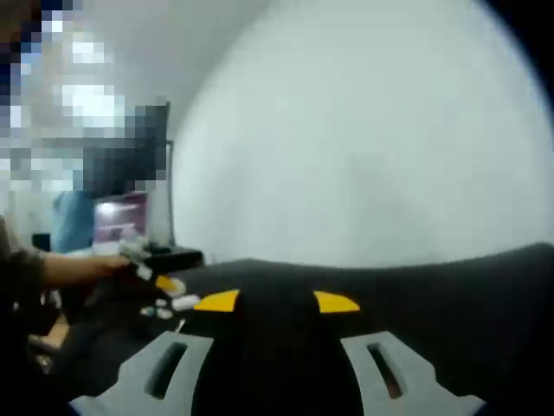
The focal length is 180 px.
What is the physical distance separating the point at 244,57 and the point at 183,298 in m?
1.306

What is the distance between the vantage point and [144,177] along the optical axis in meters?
0.637

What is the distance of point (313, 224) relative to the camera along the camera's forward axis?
1.933ft

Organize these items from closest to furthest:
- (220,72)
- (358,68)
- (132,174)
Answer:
(358,68), (132,174), (220,72)

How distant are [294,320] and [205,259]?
49.06 inches

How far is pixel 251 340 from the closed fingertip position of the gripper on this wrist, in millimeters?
149

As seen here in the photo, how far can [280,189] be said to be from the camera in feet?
2.297

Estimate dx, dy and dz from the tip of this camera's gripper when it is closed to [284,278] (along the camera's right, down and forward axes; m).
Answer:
(0.008, 0.138, 0.355)

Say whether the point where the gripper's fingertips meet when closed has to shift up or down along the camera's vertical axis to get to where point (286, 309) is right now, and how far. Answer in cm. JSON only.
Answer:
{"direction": "down", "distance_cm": 12.3}

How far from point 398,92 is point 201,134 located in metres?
1.399

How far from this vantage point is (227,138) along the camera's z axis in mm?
1002

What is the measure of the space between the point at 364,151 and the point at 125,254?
26.73 inches

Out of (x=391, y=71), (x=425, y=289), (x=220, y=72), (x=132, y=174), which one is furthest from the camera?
(x=220, y=72)

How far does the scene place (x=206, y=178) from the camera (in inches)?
48.45

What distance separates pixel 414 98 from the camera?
30.3 cm

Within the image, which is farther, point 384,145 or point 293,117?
point 293,117

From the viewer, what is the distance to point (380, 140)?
1.315 feet

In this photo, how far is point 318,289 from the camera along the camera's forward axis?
365mm

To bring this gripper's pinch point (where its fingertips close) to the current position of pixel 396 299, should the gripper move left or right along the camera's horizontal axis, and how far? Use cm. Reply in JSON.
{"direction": "right", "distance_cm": 18.5}

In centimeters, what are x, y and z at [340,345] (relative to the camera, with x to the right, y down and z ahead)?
(2.5, 5.4, 5.5)

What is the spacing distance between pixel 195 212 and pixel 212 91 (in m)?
1.027

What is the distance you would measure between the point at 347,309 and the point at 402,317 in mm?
189

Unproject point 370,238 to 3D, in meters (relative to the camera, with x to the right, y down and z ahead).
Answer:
(0.248, 0.080, 0.441)

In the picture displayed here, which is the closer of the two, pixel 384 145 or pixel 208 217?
pixel 384 145

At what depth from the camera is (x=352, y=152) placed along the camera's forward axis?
1.538 feet

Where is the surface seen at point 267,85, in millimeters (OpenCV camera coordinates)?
(-44, -588, 729)

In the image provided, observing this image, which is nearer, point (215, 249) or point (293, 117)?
point (293, 117)
